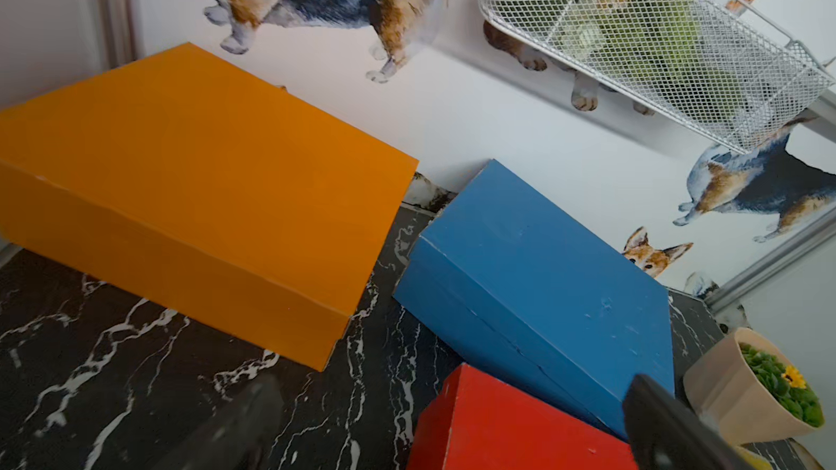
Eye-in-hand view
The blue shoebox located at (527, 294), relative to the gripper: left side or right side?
right
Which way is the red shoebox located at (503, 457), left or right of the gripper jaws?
Right, judging by the image.
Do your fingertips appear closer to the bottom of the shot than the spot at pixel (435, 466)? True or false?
False.
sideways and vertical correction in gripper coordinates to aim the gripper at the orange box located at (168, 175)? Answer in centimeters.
The in-plane displacement from the gripper axis to the orange box located at (168, 175) amounts to 26.1 cm to the left and 4.4 cm down.
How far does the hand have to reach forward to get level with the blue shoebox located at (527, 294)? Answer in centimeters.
Roughly 25.4 cm ahead of the tips.
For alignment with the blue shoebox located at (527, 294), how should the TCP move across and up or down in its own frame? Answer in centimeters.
You'd move 8.4 cm to the right and 19.4 cm down.
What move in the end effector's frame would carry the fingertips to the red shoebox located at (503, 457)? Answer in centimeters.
Measured from the fingertips in the gripper frame, the red shoebox located at (503, 457) lies 3.8 cm to the right, 21.3 cm down and 10.0 cm forward.
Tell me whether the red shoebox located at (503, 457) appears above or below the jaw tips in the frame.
The red shoebox located at (503, 457) appears below the jaw tips in the frame.
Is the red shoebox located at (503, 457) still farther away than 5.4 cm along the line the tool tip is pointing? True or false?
true
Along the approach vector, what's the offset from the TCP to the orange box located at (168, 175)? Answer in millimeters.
Looks like 232 mm.
